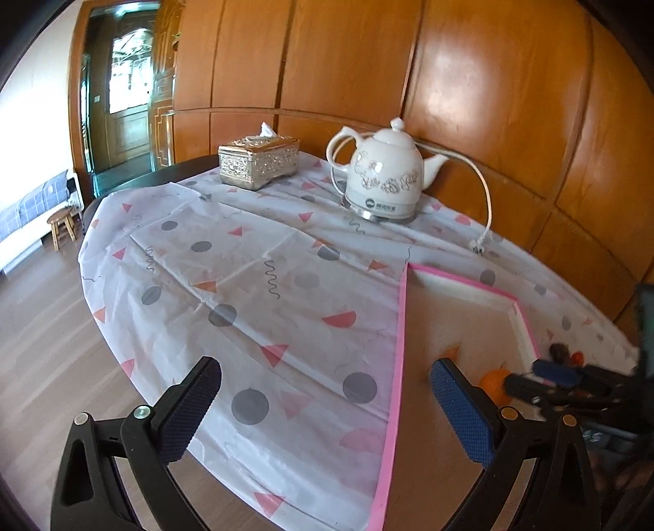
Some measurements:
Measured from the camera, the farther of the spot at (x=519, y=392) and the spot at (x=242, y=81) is the spot at (x=242, y=81).
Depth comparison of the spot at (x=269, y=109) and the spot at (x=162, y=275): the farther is the spot at (x=269, y=109).
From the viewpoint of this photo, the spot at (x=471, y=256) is 360 millimetres away.
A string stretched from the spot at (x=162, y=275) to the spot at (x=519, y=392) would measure 390 millimetres.
